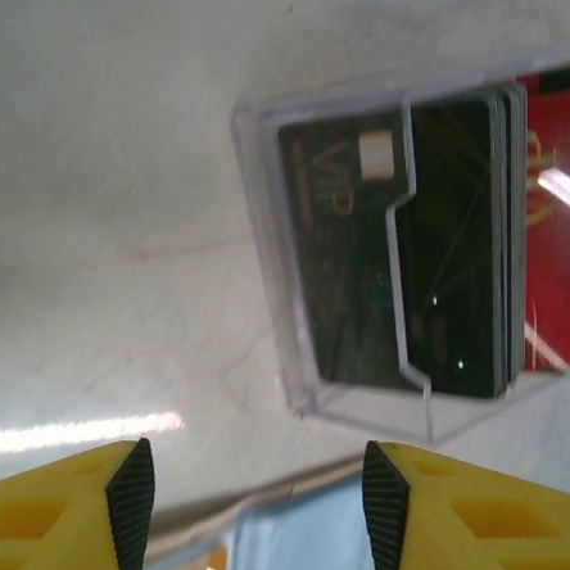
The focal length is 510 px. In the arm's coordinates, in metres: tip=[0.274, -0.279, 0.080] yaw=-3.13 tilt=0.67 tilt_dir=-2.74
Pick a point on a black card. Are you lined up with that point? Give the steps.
Black card: pixel (345, 263)
Where the gripper would land, going straight down: (131, 368)
Gap right in the image ≈ 0.053 m
Gap up in the image ≈ 0.027 m
Image right, in the arm's axes = (cos(yaw), sin(yaw)) = (cos(-3.13), sin(-3.13)) = (-1.000, -0.012)
Image up, in the arm's axes = (-sin(yaw), cos(yaw)) = (0.012, -1.000)
Move = gap right × image right + gap up × image up = 0.053 × (-1.000, -0.012) + 0.027 × (0.012, -1.000) = (-0.053, -0.028) m
Goal = tip + move = (0.274, -0.279) + (-0.053, -0.028) = (0.221, -0.307) m
Length of the move = √((-0.053)² + (-0.028)²) = 0.060 m
Lined up (within 0.02 m)? 0.060 ≥ 0.02, so no
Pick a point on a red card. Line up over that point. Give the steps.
Red card: pixel (564, 225)
Where the gripper would land, going straight down: (131, 368)
Gap right in the image ≈ 0.106 m
Gap up in the image ≈ 0.037 m
Image right, in the arm's axes = (cos(yaw), sin(yaw)) = (cos(-3.13), sin(-3.13)) = (-1.000, -0.012)
Image up, in the arm's axes = (-sin(yaw), cos(yaw)) = (0.012, -1.000)
Move = gap right × image right + gap up × image up = 0.106 × (-1.000, -0.012) + 0.037 × (0.012, -1.000) = (-0.106, -0.038) m
Goal = tip + move = (0.274, -0.279) + (-0.106, -0.038) = (0.168, -0.317) m
Length of the move = √((-0.106)² + (-0.038)²) = 0.113 m
Already lined up (within 0.02 m)? 0.113 ≥ 0.02, so no
